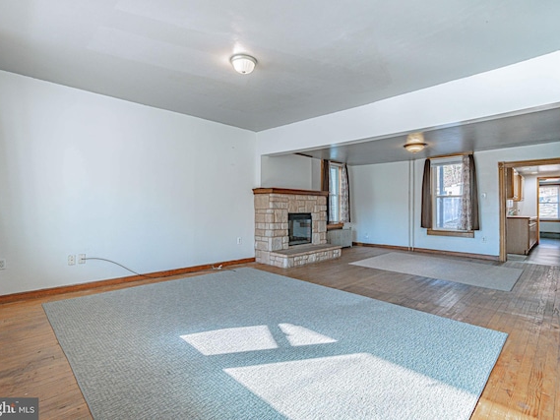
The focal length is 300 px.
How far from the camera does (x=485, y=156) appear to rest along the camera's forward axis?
646 centimetres

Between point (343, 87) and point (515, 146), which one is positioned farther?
point (515, 146)

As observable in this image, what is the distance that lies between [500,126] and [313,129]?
9.22 feet

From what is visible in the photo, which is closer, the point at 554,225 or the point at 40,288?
the point at 40,288

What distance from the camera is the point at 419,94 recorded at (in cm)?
368

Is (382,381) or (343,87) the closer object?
(382,381)

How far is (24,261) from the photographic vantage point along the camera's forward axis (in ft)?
11.6

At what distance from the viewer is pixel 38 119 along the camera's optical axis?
3616mm

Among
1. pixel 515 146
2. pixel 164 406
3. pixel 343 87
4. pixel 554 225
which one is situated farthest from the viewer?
pixel 554 225

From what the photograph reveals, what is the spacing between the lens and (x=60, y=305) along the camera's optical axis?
3.29 metres

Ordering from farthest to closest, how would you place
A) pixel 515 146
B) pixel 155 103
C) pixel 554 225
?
pixel 554 225 → pixel 515 146 → pixel 155 103

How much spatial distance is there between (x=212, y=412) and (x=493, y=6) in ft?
10.5

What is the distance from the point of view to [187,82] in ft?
11.7

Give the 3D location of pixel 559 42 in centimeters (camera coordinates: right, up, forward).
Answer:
(247, 147, 259)

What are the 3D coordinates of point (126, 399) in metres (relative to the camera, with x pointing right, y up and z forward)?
(-0.86, -1.07, 1.70)

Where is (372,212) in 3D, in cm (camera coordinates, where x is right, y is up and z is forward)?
(259, -8, 831)

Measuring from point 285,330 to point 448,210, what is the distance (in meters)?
6.10

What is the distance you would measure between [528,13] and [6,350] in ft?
15.3

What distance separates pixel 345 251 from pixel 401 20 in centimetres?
567

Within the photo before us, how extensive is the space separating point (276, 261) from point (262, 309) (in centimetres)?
239

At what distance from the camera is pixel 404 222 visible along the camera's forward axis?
772 cm

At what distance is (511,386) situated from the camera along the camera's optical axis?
1829 mm

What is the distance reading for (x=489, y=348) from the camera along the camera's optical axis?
2.28 meters
